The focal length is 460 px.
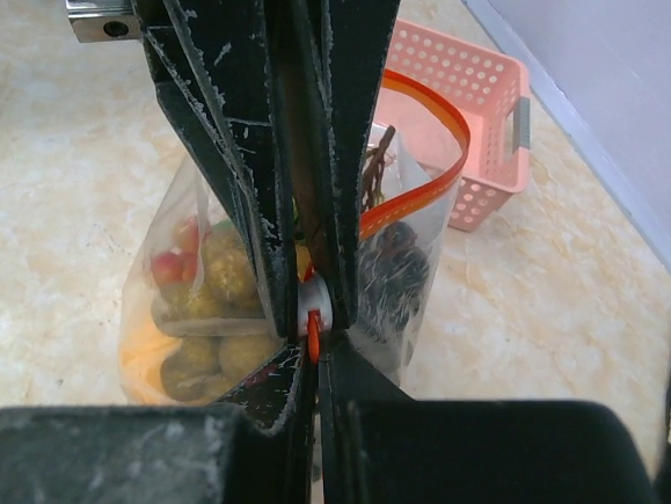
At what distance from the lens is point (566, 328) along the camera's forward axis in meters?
0.447

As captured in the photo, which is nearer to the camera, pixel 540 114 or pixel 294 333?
pixel 294 333

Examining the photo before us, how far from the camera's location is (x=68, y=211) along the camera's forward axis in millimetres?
401

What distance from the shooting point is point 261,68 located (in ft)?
0.259

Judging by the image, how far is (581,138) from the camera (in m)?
0.612

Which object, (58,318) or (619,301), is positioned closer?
(58,318)

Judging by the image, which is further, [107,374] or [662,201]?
[662,201]

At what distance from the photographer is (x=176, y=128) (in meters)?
0.125

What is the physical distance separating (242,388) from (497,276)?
419 mm

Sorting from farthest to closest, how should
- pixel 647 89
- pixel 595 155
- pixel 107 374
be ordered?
1. pixel 595 155
2. pixel 647 89
3. pixel 107 374

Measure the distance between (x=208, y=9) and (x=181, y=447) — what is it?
2.61 inches

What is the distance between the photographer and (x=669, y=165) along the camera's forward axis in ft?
1.752

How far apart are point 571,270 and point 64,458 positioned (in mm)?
532

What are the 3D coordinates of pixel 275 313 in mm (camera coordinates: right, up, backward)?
(-14, -15, -109)

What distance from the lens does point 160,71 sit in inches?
4.72

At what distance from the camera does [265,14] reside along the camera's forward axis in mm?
82

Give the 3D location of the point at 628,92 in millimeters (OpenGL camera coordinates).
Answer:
(362, 197, -562)

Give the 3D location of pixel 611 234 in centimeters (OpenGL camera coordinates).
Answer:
(32.2, 2.0, -52.8)

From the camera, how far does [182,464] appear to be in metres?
0.031

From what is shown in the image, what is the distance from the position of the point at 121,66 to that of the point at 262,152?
51.1 centimetres

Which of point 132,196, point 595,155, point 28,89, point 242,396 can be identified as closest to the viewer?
point 242,396

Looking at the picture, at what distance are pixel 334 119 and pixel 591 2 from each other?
66.2cm

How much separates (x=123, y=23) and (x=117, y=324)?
0.954ft
